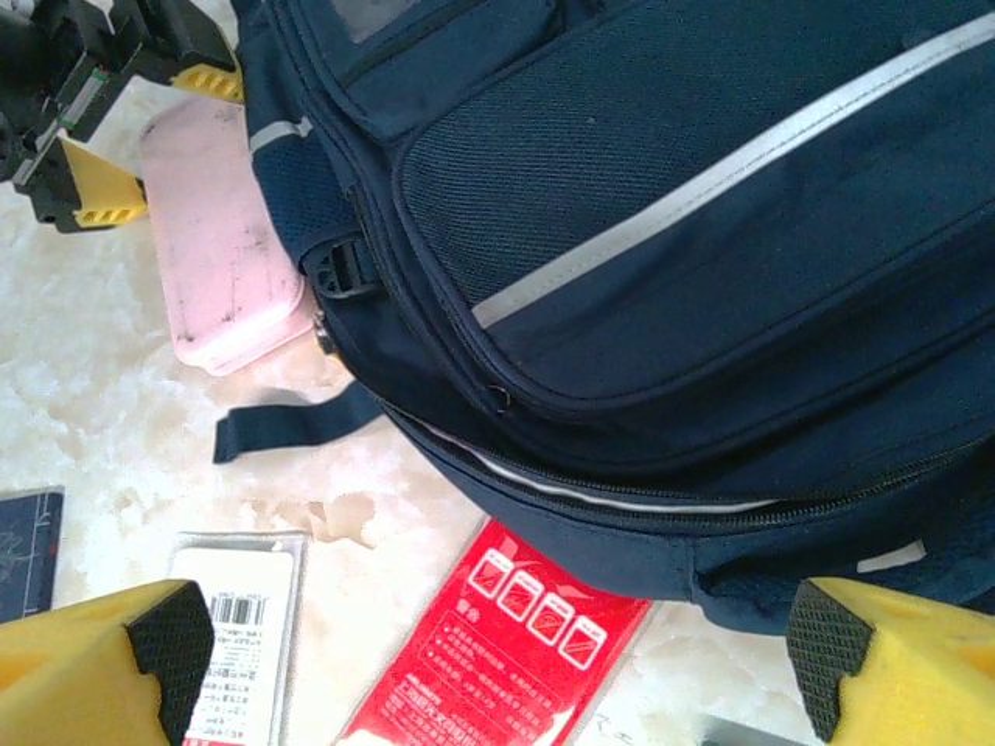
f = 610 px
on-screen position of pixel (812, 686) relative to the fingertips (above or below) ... below
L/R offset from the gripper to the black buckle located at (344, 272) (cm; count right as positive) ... -7.3
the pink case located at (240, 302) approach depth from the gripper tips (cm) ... 25.9
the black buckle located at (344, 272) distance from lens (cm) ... 29.2
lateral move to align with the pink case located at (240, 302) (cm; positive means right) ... -14.4
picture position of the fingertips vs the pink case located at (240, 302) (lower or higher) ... lower
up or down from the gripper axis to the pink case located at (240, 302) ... down
